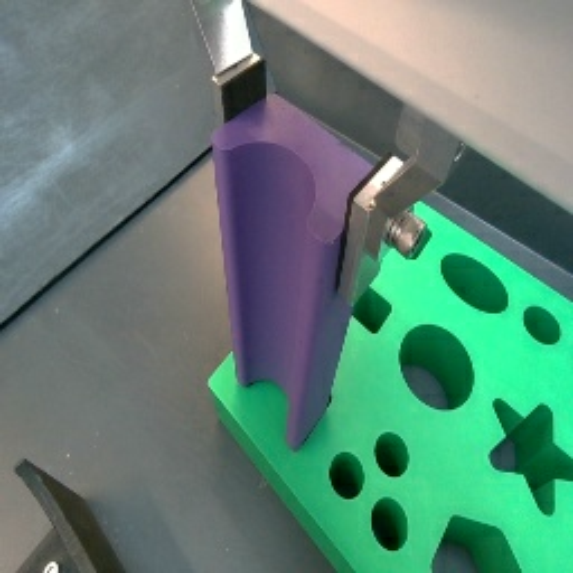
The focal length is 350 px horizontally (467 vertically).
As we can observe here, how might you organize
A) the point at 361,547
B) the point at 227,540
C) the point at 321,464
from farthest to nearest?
the point at 227,540 > the point at 321,464 > the point at 361,547

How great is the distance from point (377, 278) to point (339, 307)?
0.529 feet

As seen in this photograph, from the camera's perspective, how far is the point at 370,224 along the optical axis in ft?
0.334

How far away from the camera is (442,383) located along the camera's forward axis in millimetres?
291

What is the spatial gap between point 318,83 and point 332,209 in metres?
0.395

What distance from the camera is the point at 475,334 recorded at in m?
0.263

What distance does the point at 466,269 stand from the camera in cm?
30.6

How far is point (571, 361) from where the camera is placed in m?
0.250

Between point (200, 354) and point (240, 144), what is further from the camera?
point (200, 354)

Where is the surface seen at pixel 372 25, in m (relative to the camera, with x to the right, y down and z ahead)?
(0.020, -0.042, 0.075)

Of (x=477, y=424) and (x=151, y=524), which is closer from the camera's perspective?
(x=477, y=424)

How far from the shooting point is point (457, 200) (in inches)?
15.48

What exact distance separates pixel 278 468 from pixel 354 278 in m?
0.141

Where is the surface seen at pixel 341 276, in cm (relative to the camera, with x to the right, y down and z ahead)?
(2.1, -0.3, 12.1)

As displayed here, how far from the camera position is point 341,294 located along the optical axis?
0.414 feet

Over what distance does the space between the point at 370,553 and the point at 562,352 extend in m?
0.183

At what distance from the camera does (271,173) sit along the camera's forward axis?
0.134 meters

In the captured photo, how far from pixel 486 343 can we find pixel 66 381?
351 mm

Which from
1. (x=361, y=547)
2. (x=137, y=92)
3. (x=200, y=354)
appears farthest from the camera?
(x=137, y=92)

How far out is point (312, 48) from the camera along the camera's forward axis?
17.58 inches

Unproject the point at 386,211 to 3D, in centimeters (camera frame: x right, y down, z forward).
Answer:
(3.1, -1.6, 10.1)

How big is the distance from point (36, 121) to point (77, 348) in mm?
185

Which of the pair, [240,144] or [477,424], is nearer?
[240,144]
